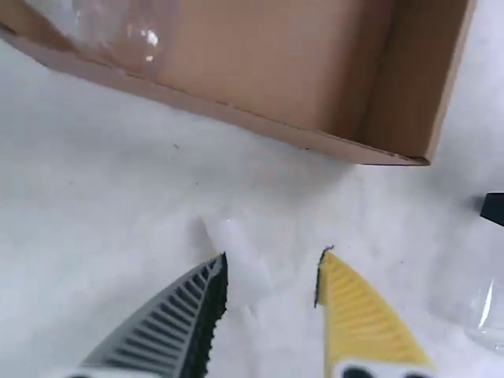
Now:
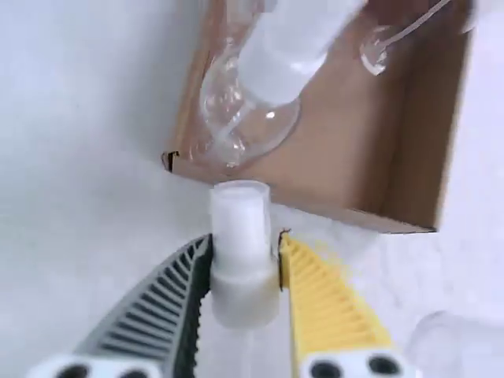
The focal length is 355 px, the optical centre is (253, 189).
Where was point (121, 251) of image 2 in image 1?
out of view
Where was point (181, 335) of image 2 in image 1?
on the gripper
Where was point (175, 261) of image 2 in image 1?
on the gripper
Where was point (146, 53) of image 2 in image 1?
out of view
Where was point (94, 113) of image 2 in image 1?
out of view
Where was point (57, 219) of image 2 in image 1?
out of view
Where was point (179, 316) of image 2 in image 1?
on the gripper
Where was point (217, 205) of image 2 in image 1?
moved
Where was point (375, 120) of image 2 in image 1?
out of view
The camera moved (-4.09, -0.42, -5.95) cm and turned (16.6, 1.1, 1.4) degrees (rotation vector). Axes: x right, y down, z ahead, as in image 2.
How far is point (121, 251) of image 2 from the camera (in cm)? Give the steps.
In image 1: out of view, so can't triangulate
Depth ~ 21.2 cm
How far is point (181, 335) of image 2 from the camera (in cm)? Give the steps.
In image 1: it moves with the camera, so can't triangulate
Depth ~ 8.8 cm
